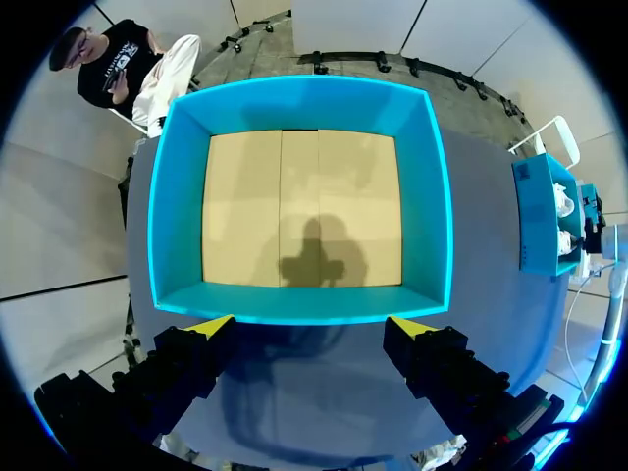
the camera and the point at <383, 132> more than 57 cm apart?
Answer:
No
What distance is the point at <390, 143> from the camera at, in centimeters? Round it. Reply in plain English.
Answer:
The estimated depth of the point at <390, 143> from the camera is 34 cm.
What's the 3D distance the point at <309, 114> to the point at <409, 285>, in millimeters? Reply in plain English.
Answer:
The 3D distance between the point at <309, 114> and the point at <409, 285> comes to 322 mm.
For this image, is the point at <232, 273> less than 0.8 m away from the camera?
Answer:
Yes
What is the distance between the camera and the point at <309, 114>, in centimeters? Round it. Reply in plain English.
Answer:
Seen from the camera, the point at <309, 114> lies at a depth of 29 cm.
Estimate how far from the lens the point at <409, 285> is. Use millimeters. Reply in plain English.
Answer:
The distance between the lens and the point at <409, 285> is 308 mm.
